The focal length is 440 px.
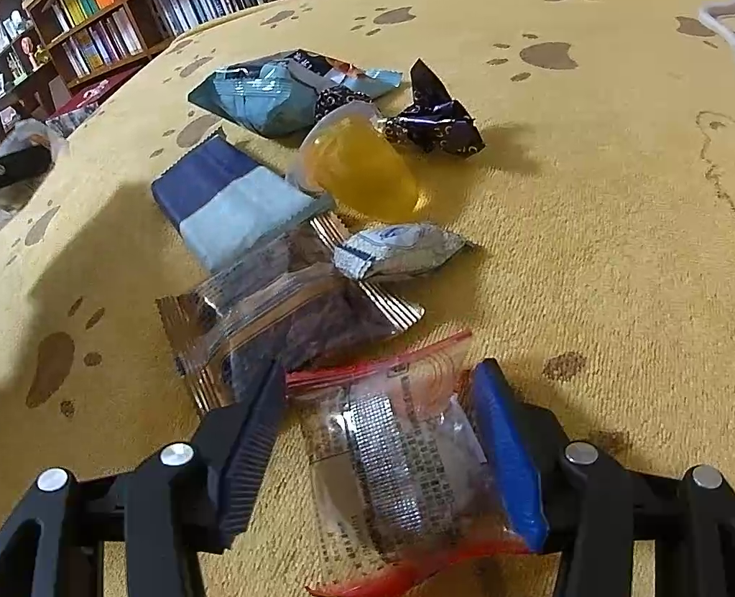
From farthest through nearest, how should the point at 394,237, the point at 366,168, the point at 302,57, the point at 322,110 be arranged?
the point at 302,57 > the point at 322,110 > the point at 366,168 > the point at 394,237

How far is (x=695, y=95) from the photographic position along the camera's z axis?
0.176 metres

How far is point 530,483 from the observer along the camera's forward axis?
72 millimetres

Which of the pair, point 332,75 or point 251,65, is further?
point 332,75

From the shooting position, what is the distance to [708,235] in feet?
0.430

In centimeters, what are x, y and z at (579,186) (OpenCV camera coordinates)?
(8.8, -4.5, 16.4)

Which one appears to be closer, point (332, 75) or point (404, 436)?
point (404, 436)

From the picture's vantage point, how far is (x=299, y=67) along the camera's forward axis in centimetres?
21.9

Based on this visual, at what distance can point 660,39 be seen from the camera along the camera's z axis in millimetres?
218

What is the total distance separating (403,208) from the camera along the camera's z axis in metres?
0.178

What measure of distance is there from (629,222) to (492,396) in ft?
0.329

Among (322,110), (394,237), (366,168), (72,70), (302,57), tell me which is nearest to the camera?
(394,237)

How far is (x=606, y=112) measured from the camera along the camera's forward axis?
0.186 metres

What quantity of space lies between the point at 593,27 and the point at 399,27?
6.20 inches

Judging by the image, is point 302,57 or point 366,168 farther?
point 302,57

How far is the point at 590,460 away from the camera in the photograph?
2.85 inches

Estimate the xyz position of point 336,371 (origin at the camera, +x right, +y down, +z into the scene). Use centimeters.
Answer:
(-0.9, 2.2, 13.3)

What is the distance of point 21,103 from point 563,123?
341.5 cm

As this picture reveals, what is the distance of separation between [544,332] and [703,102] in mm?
177

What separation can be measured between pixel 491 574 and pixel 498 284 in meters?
0.095

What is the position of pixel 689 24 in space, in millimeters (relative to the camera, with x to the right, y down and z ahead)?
(251, -205, 223)

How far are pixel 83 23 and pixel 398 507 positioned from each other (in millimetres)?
2231

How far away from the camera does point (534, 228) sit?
6.21 inches
